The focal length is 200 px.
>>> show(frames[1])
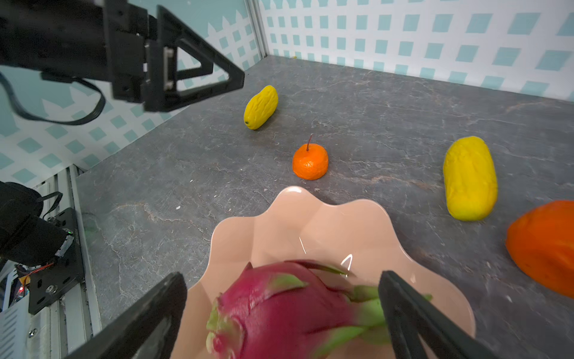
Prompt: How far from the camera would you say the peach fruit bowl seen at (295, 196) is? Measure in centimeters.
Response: approximately 25.5 cm

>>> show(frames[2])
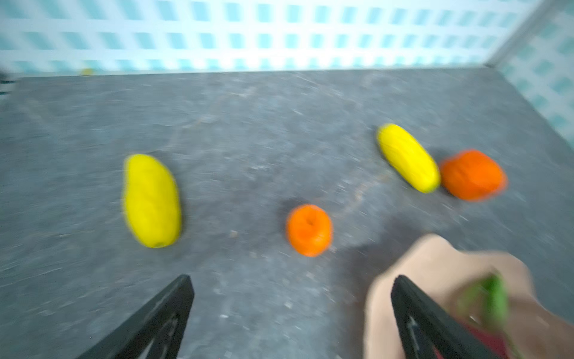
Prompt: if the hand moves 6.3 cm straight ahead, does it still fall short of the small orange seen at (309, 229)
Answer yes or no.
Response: yes

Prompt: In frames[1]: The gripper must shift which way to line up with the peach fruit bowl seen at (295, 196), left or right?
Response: right

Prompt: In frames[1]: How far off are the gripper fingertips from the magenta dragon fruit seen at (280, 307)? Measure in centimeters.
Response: approximately 7.8 cm

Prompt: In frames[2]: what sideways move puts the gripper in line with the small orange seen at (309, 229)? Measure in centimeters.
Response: 2.7 cm to the right

